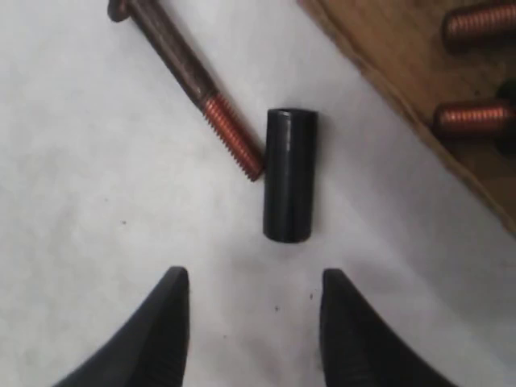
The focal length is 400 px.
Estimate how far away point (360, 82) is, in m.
0.129
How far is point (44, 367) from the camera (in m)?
0.178
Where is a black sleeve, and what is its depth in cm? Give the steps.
Position in the image: (290, 172)
Endpoints: (285, 242), (293, 108)
Apparent size = √((293 − 285)² + (242 − 108)²) = 134 px
Actual size ≈ 4.2 cm
Distance = focal length × actual size ÷ apparent size = 400 × 4.2 ÷ 134 = 12.5 cm
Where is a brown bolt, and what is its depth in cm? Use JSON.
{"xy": [189, 81], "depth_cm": 13.2}
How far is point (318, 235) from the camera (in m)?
0.143
